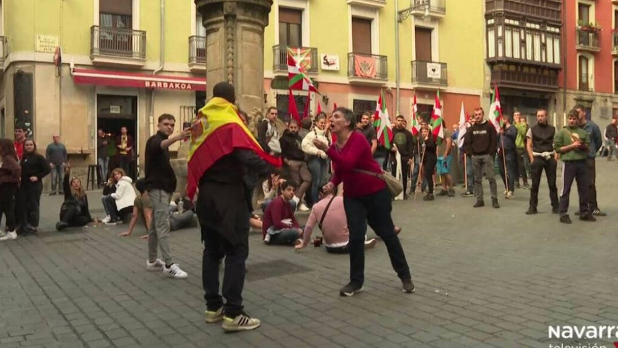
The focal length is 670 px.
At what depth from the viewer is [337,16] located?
100 ft

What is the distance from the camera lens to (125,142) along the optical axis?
75.1 feet

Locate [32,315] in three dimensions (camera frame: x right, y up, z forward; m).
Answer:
(-2.31, -1.18, 5.62)

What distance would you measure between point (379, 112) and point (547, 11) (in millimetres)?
25435

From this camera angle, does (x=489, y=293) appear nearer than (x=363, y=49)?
Yes

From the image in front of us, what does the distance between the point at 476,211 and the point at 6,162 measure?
8.16 m

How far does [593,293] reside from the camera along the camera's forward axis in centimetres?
604

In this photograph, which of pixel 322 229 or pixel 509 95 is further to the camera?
pixel 509 95

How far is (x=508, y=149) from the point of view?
15574 millimetres

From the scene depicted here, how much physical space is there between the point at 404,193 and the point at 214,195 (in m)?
10.6

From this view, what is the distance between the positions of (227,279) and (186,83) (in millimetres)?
22264

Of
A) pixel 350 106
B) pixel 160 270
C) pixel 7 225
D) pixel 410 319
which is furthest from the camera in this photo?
pixel 350 106

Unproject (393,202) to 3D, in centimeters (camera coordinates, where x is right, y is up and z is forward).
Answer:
(180, -61, 1428)

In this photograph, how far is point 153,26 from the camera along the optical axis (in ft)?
87.1

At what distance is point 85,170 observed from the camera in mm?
24910

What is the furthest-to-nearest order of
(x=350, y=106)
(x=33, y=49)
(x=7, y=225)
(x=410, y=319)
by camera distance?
(x=350, y=106) → (x=33, y=49) → (x=7, y=225) → (x=410, y=319)

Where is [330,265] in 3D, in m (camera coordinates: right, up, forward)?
(0.24, -1.03, 7.53)

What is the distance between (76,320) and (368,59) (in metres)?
26.9

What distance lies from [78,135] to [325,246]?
62.4ft

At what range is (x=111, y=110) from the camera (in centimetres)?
2592

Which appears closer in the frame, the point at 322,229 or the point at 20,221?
the point at 322,229

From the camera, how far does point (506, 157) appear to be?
1567 cm

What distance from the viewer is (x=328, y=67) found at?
30181 mm
